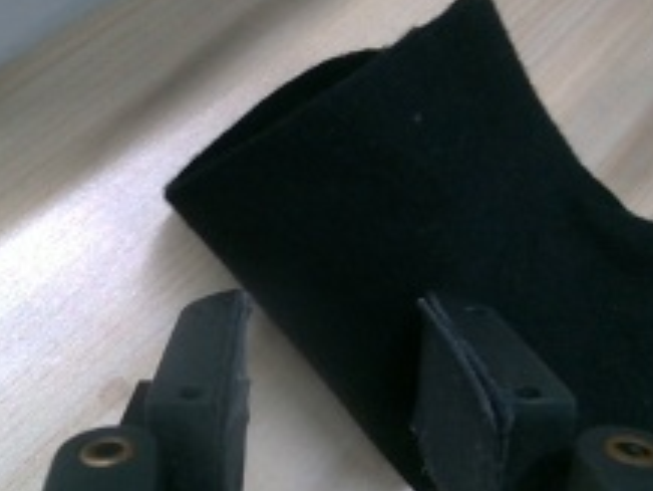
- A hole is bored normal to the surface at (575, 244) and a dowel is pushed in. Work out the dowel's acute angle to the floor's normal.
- 11°.
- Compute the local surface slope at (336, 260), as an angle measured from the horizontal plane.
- 60°.
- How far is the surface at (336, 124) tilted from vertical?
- 55°.
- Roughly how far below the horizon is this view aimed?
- 63°.
